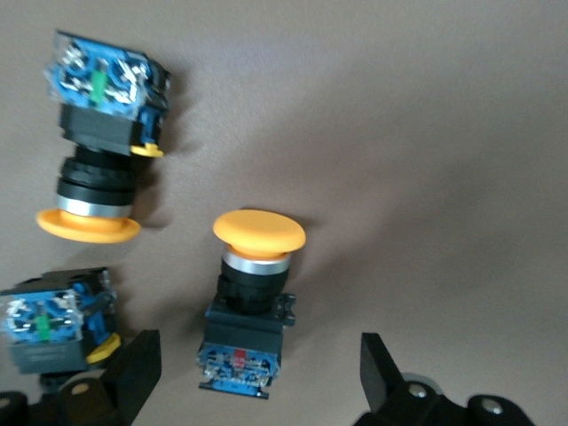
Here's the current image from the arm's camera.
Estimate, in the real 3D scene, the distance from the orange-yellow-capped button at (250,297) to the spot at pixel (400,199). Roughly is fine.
The distance is about 8 centimeters.
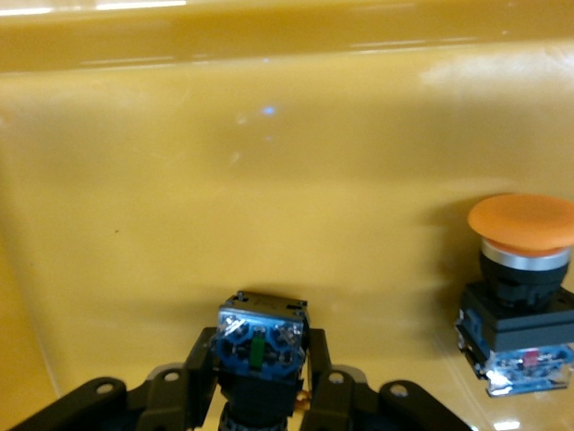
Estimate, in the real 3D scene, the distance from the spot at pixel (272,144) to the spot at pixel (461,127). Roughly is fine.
The distance is about 8 centimeters.
